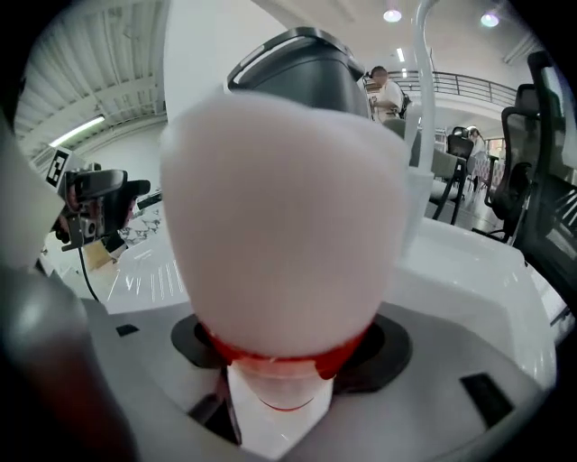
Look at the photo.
Depth of pixel (x=402, y=299) from the viewer? In centimetres, please. Number only.
14.2
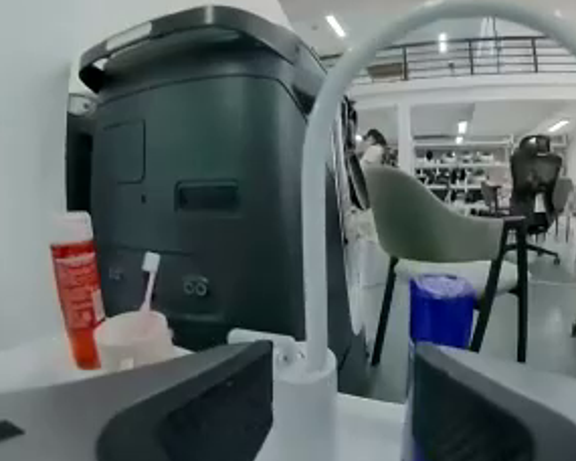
Depth of pixel (x=304, y=429) from the viewer? In centimetres, please. Number only.
21.6
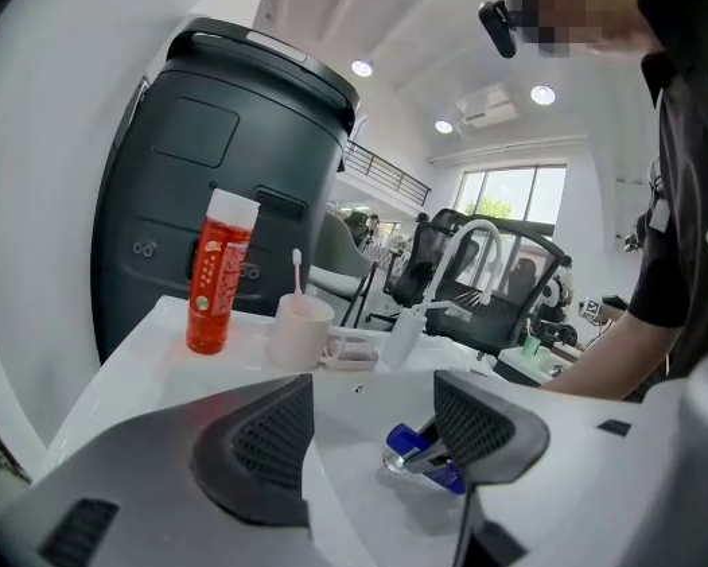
Depth of pixel (x=357, y=265) from the viewer? In centimetres, please. Number only.
103.0
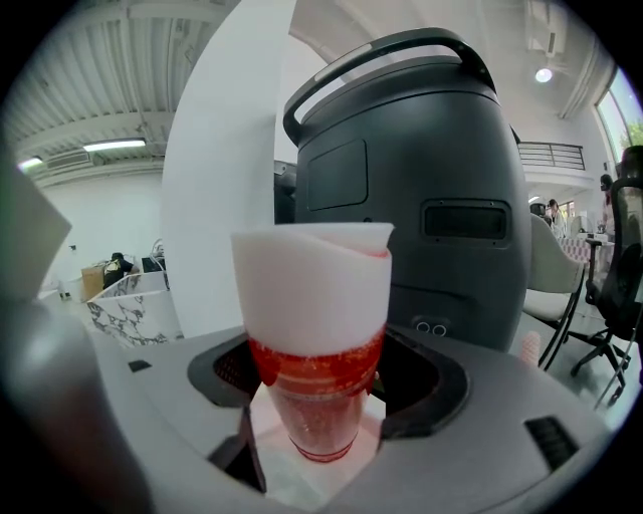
Depth of pixel (x=440, y=163) from the viewer? In centimetres, please. Number only.
15.4
